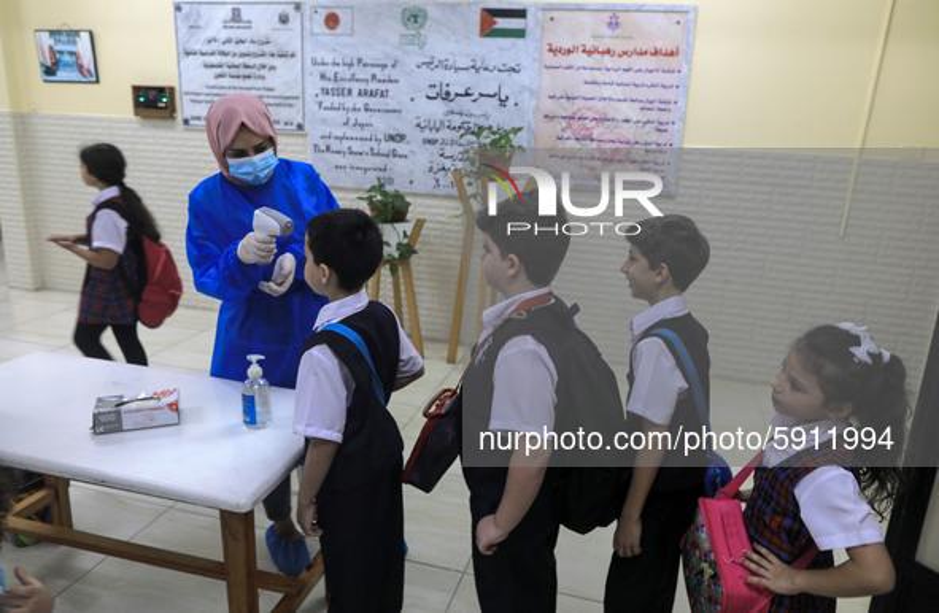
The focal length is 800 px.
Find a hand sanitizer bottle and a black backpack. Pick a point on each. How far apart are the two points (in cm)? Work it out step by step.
Hand sanitizer bottle: pixel (256, 396), depth ≈ 222.1 cm
Black backpack: pixel (580, 413), depth ≈ 182.4 cm
Gap in the image plane ≈ 84.0 cm
Depth gap = 222.1 - 182.4 = 39.7 cm
Total distance = √(gap in the image plane² + depth gap²) = √(84.0² + 39.7²) = 92.9 cm
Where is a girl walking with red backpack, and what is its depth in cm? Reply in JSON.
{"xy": [110, 256], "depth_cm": 320.6}
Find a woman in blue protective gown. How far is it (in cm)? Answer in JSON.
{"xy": [258, 266], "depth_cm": 239.6}
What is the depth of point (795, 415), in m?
1.713
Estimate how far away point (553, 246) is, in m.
1.751
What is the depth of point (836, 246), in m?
1.553
